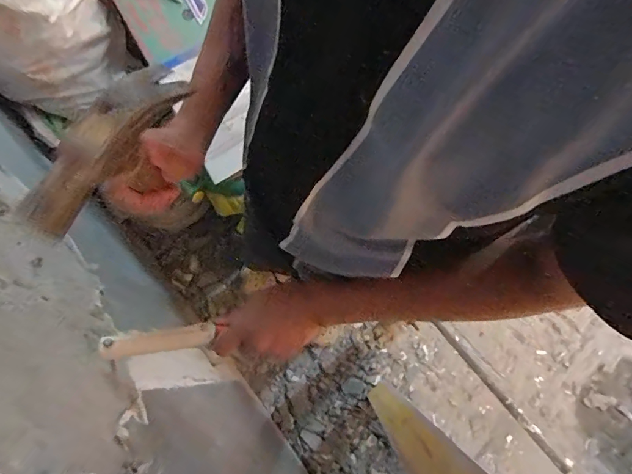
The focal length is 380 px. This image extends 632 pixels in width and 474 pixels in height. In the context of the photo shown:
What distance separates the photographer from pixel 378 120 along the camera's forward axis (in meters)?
0.23

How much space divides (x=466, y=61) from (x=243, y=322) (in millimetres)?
366

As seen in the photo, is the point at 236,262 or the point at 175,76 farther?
the point at 236,262

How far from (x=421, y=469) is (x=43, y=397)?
470 mm

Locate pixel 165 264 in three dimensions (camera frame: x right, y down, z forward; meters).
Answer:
(-0.515, 0.095, 1.274)

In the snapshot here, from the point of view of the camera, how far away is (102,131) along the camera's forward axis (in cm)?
20.1

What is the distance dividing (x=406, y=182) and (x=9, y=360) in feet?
1.11

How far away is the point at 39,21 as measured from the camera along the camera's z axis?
26.89 inches

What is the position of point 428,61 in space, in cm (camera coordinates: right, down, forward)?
(5.3, -8.2, 18.1)

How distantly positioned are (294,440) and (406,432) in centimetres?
60.6

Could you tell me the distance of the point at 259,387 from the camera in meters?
1.23

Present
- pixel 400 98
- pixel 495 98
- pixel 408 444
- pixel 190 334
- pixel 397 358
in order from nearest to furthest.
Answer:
pixel 495 98 < pixel 400 98 < pixel 190 334 < pixel 408 444 < pixel 397 358

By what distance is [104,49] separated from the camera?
0.81 meters

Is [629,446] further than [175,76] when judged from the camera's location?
Yes

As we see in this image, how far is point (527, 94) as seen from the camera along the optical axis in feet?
0.52

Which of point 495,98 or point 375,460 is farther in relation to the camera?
point 375,460

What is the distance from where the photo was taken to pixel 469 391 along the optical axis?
4.057 ft

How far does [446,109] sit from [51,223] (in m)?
0.21

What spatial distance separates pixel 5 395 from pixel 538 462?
141.1cm

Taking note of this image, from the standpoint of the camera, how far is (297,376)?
124.5 cm

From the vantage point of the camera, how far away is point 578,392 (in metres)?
1.25

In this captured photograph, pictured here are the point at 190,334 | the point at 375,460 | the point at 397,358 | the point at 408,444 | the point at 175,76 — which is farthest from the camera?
the point at 397,358

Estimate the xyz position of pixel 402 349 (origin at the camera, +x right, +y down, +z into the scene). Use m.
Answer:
(0.289, 0.378, 1.286)
